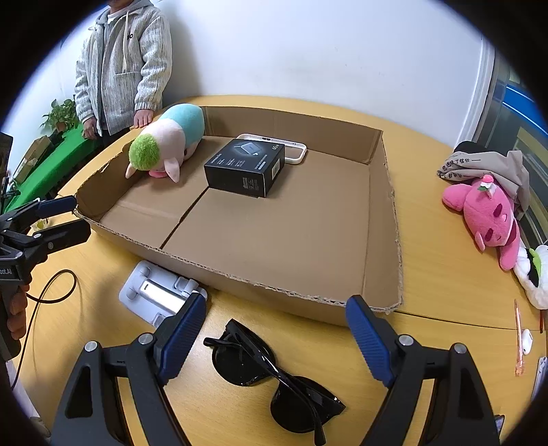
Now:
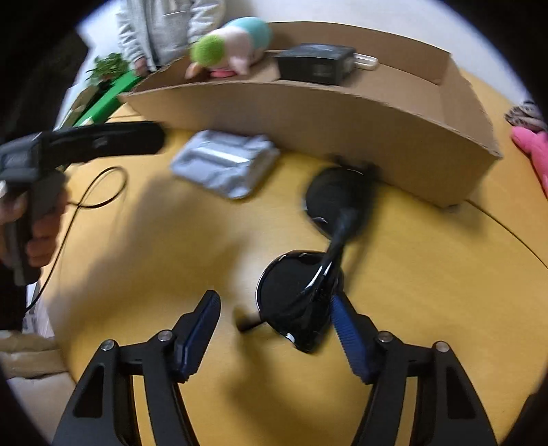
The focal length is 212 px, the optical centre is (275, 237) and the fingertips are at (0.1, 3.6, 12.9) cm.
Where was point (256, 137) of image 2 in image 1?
[187, 282]
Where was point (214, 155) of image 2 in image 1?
[154, 300]
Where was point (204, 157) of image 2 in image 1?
[147, 298]
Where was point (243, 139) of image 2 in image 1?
[176, 279]
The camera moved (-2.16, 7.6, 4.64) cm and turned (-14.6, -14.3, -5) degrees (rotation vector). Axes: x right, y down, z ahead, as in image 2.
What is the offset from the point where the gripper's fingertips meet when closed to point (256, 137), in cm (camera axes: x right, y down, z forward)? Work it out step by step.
Same point in image 1: (187, 282)
Lens distortion: too large to triangulate
Depth by eye ~ 17.6 cm
Right of the camera ~ -1.7 cm
Down from the camera ~ -9.1 cm
Offset = (right, down, depth) - fingertips = (-1.7, -9.1, 17.6) - (0.1, 3.6, 12.9) = (-1.8, -12.7, 4.7) cm
Between the fingers? no
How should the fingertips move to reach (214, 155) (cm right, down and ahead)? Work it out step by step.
Same point in image 1: (154, 300)
Lens distortion: too large to triangulate
Depth by eye ~ 17.0 cm
Right of the camera ~ -5.3 cm
Down from the camera ~ -7.2 cm
Offset = (right, down, depth) - fingertips = (-5.3, -7.2, 17.0) - (0.1, 3.6, 12.9) = (-5.4, -10.8, 4.1) cm
Between the fingers? no
